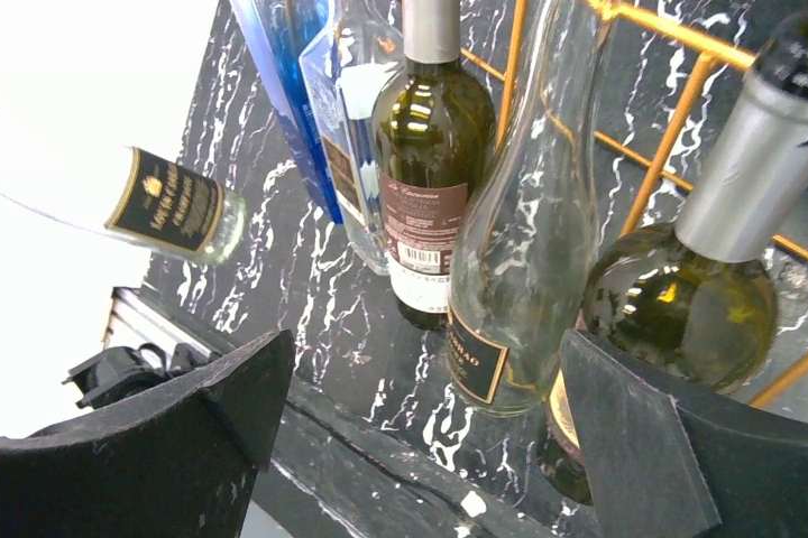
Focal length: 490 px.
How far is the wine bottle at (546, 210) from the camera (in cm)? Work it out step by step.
True size ~ 5.7 cm
Edges: (482, 191), (597, 226)
Size in the image = sqrt((597 - 482)**2 + (226 - 191)**2) = 120 px
Distance from the camera = focal length * true size / size in the image = 490 * 5.7 / 120 = 23.3 cm
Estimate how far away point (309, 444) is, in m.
0.522
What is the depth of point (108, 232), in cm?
39.1
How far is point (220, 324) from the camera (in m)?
0.634
